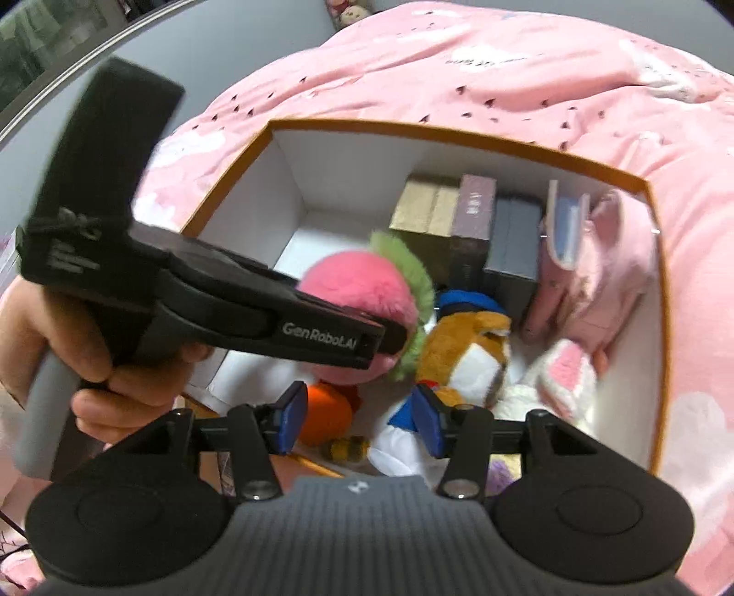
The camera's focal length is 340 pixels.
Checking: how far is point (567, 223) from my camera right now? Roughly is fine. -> around 17 centimeters
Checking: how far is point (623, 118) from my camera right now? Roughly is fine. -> around 32 centimeters
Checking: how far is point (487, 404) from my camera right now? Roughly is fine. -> around 18 centimeters
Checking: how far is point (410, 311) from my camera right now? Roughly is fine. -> around 19 centimeters
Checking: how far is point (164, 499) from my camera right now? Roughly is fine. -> around 5 centimeters
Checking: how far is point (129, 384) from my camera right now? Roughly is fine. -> around 12 centimeters
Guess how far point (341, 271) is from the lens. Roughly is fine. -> around 19 centimeters
